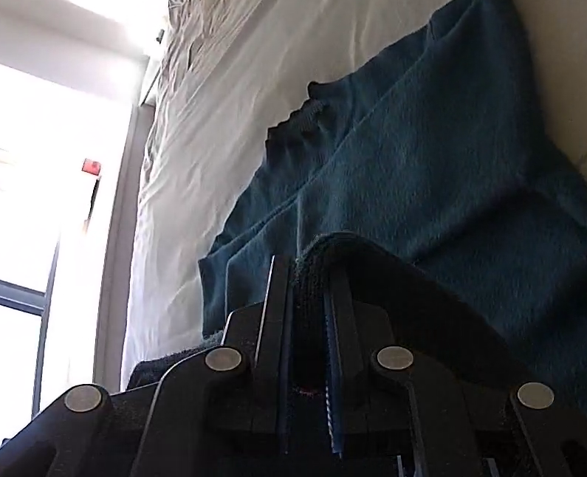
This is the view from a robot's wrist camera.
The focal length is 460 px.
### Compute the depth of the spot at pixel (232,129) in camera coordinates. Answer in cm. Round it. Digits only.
68

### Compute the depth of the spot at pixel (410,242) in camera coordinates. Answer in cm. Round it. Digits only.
30

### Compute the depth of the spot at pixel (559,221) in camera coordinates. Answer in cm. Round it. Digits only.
21

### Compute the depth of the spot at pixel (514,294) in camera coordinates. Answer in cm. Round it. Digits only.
24

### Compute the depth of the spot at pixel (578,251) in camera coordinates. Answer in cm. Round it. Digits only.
20

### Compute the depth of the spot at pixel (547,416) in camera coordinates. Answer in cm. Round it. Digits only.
7

